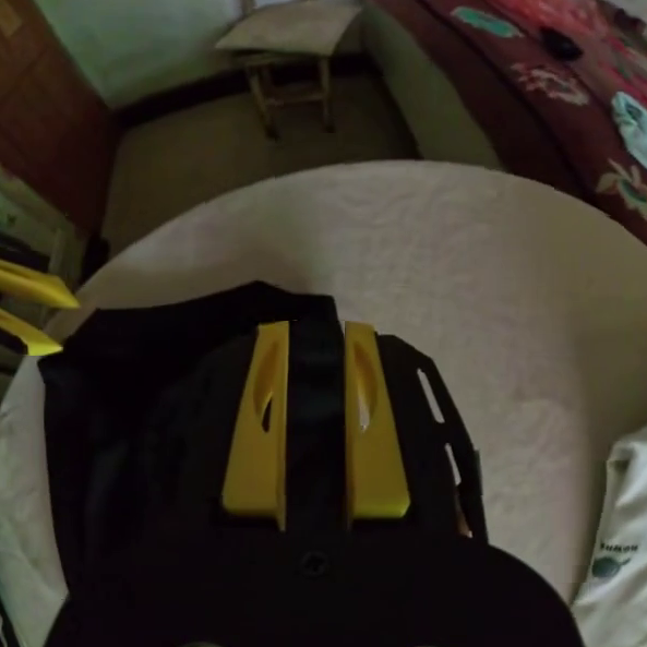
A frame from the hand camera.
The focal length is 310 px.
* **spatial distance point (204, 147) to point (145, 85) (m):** 0.703
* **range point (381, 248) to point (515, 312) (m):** 0.135
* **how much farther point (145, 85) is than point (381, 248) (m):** 1.128
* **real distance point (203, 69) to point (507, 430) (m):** 2.183
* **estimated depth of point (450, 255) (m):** 0.264
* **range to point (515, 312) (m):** 0.245
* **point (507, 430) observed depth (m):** 0.218
